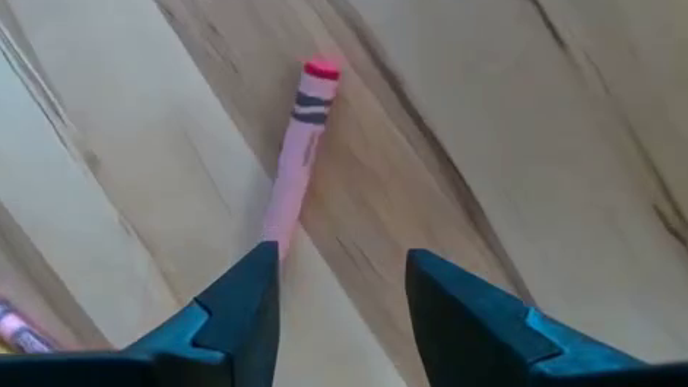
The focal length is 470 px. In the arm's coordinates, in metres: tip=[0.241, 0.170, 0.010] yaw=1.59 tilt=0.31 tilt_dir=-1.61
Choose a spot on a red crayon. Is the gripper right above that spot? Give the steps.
Red crayon: pixel (298, 155)
Where the gripper would land: (371, 231)
Gap right in the picture ~ -0.019 m
Gap up in the picture ~ 0.020 m
Picture right, in the arm's axes = (cos(yaw), sin(yaw)) = (cos(1.59), sin(1.59)) = (-0.019, 1.000)
Picture up, in the arm's axes = (-sin(yaw), cos(yaw)) = (-1.000, -0.019)
Move = gap right * picture right + gap up * picture up = -0.019 * (-0.019, 1.000) + 0.020 * (-1.000, -0.019) = (-0.020, -0.019) m
Target = tip + move = (0.241, 0.170) + (-0.020, -0.019) = (0.221, 0.151) m
Distance to move = sqrt((-0.020)**2 + (-0.019)**2) = 0.028 m
Lined up (within 0.02 m)? 0.028 >= 0.02, so no
